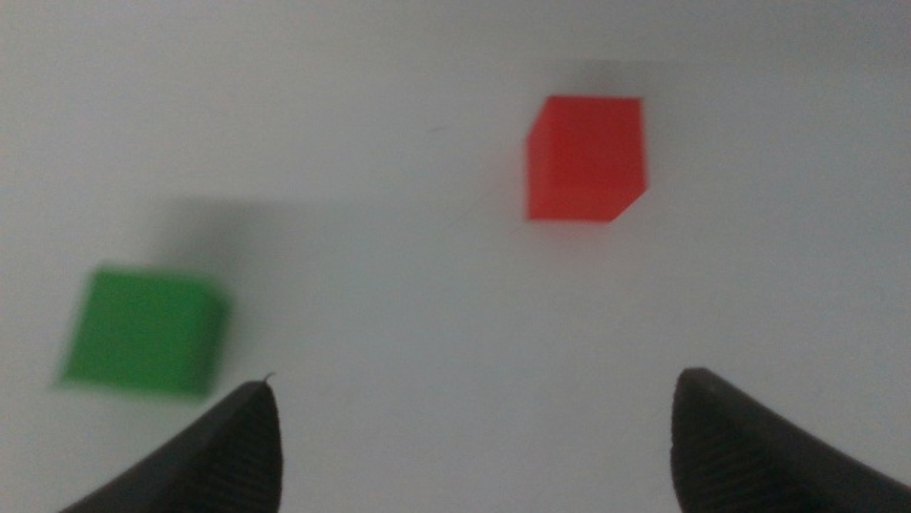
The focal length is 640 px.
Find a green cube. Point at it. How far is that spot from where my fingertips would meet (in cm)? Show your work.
Where the fingertips would meet: at (482, 414), depth ≈ 11.9 cm
Green cube: at (141, 331), depth ≈ 27.9 cm
Forward = object depth - fingertip depth = 27.9 - 11.9 = 16.0 cm
Right of the fingertips ≈ -14.2 cm
Down from the fingertips ≈ 0.2 cm
Total distance = √(forward² + right² + down²) = √(16.0² + (-14.2)² + 0.2²) = 21.4 cm
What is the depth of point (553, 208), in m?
0.34
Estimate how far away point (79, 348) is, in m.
0.28
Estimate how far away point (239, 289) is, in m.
0.34
